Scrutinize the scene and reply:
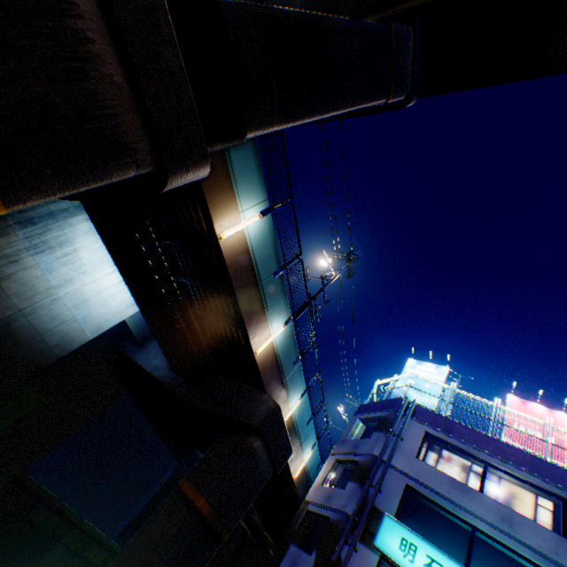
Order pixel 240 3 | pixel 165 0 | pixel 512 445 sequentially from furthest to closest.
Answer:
pixel 512 445, pixel 240 3, pixel 165 0

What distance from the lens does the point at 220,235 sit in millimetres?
8852

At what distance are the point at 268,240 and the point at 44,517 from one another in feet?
70.5

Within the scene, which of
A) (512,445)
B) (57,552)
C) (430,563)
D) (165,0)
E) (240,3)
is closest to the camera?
(165,0)

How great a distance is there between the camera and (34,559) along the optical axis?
1683cm

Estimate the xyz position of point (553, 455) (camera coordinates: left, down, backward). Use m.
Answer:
(-12.72, 8.12, -13.37)

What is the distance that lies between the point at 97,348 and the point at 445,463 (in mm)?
20249

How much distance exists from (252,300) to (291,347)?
3.96 m

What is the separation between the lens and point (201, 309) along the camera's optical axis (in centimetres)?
1242

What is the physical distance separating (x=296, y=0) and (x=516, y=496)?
94.8 ft

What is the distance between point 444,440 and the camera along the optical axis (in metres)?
14.6

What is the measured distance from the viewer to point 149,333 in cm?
1731

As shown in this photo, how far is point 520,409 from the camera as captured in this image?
16.9 m

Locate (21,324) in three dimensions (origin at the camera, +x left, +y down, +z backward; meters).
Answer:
(11.52, 1.81, -12.48)

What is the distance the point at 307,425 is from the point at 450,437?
750 centimetres

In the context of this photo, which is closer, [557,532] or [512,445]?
[557,532]

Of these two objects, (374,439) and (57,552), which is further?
(57,552)

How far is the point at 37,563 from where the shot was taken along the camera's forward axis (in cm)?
1702

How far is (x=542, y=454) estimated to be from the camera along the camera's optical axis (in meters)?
14.8

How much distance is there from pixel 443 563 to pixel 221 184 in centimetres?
1595

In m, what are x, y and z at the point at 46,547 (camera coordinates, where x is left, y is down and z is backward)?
(14.41, 16.08, -17.23)

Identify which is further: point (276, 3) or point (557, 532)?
point (276, 3)

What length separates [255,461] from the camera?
11812mm
